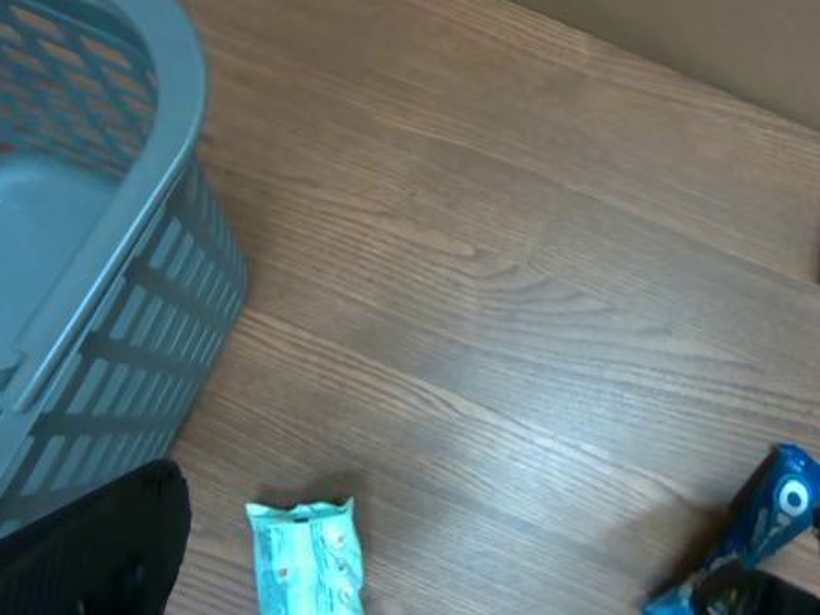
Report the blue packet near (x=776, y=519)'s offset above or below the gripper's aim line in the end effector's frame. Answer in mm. Down: 270 millimetres.
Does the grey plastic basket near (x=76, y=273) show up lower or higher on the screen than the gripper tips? Higher.
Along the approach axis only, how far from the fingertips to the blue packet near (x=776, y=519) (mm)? 243 millimetres.
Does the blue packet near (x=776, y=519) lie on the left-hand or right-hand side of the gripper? Right.
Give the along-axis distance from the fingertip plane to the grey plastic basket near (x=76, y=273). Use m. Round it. 0.12 metres.
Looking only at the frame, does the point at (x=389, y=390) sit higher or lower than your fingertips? Higher.
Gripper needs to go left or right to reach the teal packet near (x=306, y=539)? Left.
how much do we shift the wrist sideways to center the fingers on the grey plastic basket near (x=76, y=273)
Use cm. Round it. Left: 15 centimetres.
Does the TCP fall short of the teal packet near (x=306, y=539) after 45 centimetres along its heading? No.
